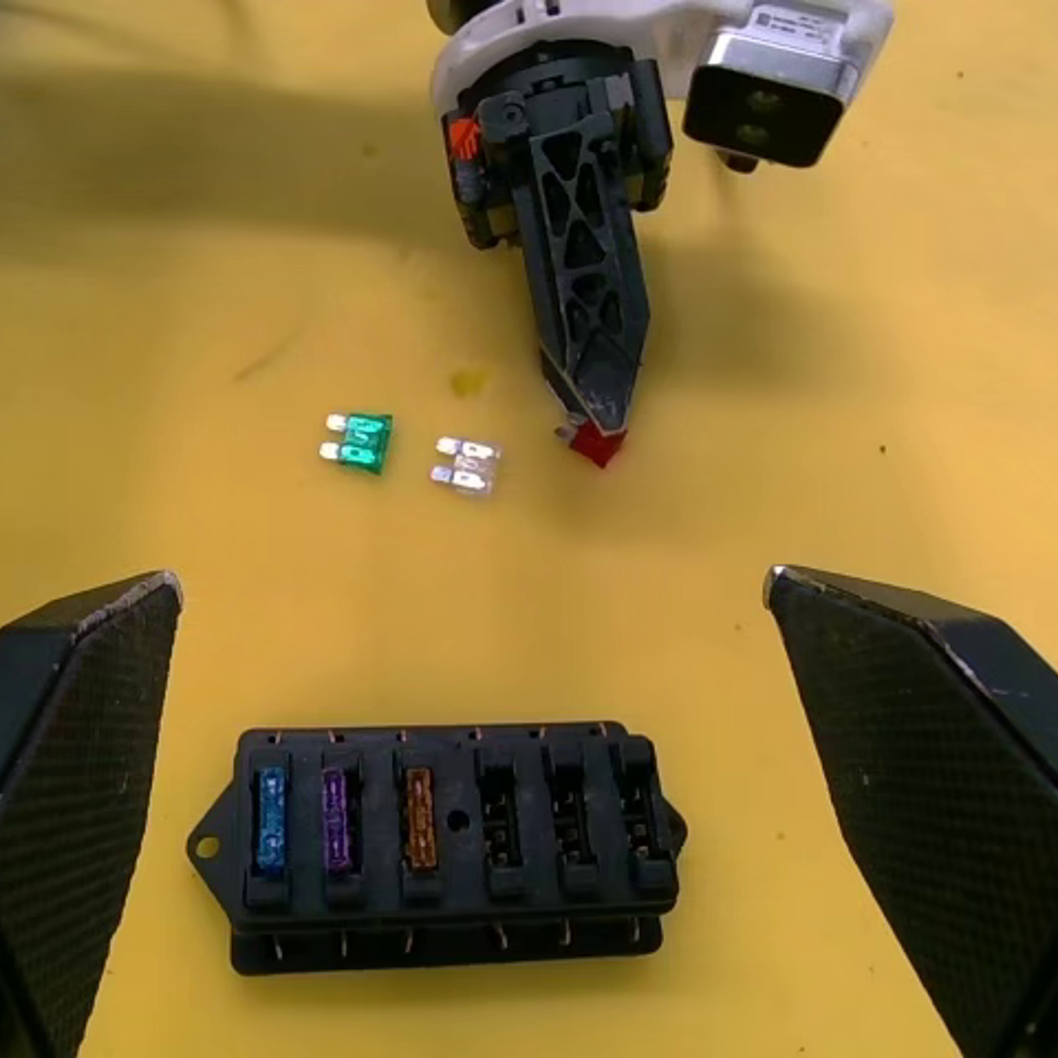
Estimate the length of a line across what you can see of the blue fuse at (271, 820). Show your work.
True span: about 2.0 cm
Edge pixels: (271, 768), (271, 873)
Span in pixels = 873 - 768 = 105 px
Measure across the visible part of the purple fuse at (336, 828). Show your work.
True span: about 2.0 cm
Edge pixels: (333, 767), (339, 873)
Span in pixels = sqrt((339 - 333)^2 + (873 - 767)^2) = 106 px
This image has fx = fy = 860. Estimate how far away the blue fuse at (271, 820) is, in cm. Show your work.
Depth = focal length * true span / span in pixels = 860 * 2.0 / 105 = 16.4 cm
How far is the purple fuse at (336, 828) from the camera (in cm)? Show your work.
Depth = focal length * true span / span in pixels = 860 * 2.0 / 106 = 16.2 cm
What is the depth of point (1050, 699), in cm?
6.6
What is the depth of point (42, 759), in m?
0.07
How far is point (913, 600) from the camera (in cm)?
8.2
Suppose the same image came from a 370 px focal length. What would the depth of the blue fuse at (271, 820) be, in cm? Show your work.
Depth = focal length * true span / span in pixels = 370 * 2.0 / 105 = 7.0 cm
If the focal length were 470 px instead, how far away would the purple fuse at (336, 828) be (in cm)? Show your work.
Depth = focal length * true span / span in pixels = 470 * 2.0 / 106 = 8.9 cm
